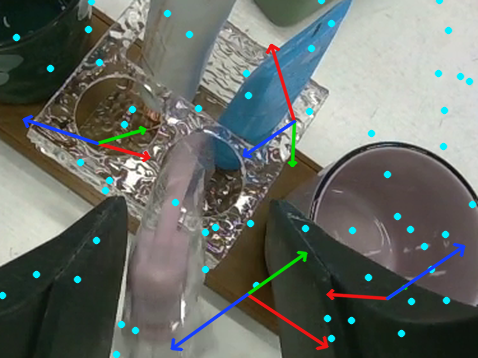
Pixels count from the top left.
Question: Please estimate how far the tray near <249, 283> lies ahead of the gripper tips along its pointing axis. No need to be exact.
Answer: 4 cm.

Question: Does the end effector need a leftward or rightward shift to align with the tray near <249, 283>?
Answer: Right.

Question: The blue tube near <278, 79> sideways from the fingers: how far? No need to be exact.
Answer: Right 3 cm.

